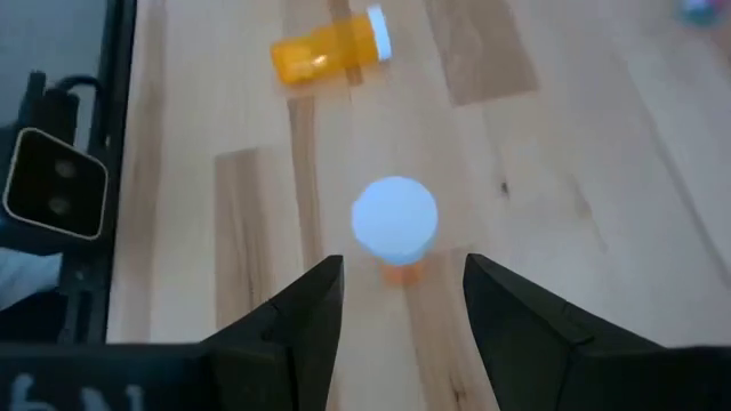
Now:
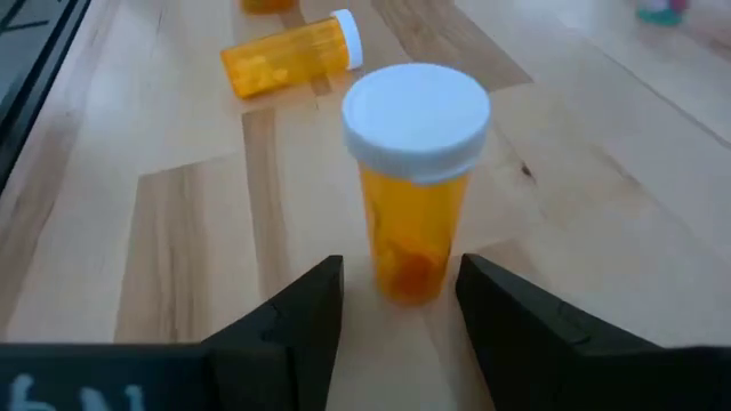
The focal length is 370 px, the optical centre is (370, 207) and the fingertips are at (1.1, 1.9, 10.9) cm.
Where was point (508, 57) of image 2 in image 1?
[527, 57]
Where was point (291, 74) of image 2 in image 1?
[329, 67]
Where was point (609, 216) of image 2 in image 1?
[555, 234]
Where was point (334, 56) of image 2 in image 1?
[365, 52]
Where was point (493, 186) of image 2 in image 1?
[474, 197]
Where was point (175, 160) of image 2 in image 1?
[240, 141]
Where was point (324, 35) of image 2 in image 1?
[358, 32]
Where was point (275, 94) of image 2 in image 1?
[316, 81]
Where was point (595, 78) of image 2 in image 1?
[597, 92]
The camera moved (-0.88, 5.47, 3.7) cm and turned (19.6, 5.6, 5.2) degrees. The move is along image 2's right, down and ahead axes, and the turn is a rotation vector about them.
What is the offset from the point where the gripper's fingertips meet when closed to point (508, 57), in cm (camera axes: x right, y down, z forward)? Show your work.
In image 1: (527, 57)
Lens distortion: small
Without the rotation = (527, 57) rotated by (-19.6, -5.6, -5.2) degrees = (469, 183)
Parallax in y = 183 - 57 = 126 px
Pixels from centre = 183 - 207 = -24 px
Depth = (focal length * move down - pixels from centre * move ahead) / parallax = (370 * 5.47 - (-24) * 3.7) / 126 = (2023.9 - (-88.8)) / 126 = 2112.7 / 126 = 16.8 cm
Right of the camera = (x - centre x) * depth / focal length = (508 - 370) * 16.8 / 370 = 6.3 cm
Down from the camera = (y - centre y) * depth / focal length = (57 - 207) * 16.8 / 370 = -6.8 cm
From the fingertips = (right, down, depth) - fingertips = (6.3, -6.8, 16.8) - (1.1, 1.9, 10.9) = (5.2, -8.7, 5.9) cm
Between the fingers? no
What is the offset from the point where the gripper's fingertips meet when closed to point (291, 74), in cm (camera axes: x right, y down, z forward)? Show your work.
In image 1: (329, 67)
Lens distortion: small
Without the rotation = (329, 67) rotated by (-19.6, -5.6, -5.2) degrees = (289, 204)
Parallax in y = 204 - 74 = 130 px
Pixels from centre = 204 - 207 = -3 px
Depth = (focal length * move down - pixels from centre * move ahead) / parallax = (370 * 5.47 - (-3) * 3.7) / 130 = (2023.9 - (-11.1)) / 130 = 2035 / 130 = 15.7 cm
Right of the camera = (x - centre x) * depth / focal length = (291 - 370) * 15.7 / 370 = -3.4 cm
Down from the camera = (y - centre y) * depth / focal length = (74 - 207) * 15.7 / 370 = -5.6 cm
From the fingertips = (right, down, depth) - fingertips = (-3.4, -5.6, 15.7) - (1.1, 1.9, 10.9) = (-4.5, -7.5, 4.8) cm
Between the fingers? no
